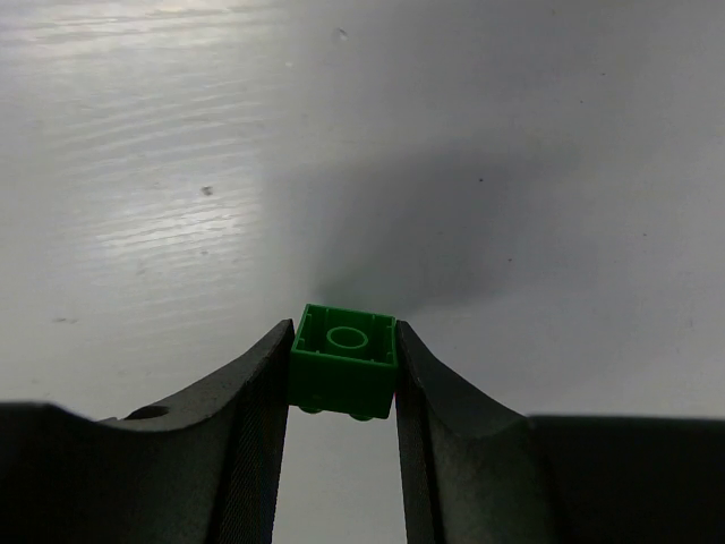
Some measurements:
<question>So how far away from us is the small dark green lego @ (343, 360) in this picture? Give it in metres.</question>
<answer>0.116</answer>
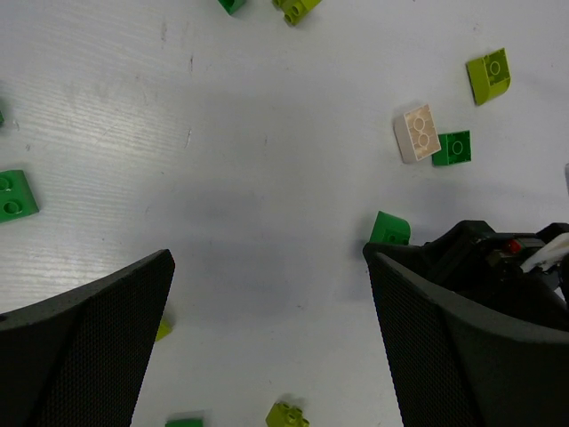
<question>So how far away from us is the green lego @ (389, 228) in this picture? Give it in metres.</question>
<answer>0.332</answer>
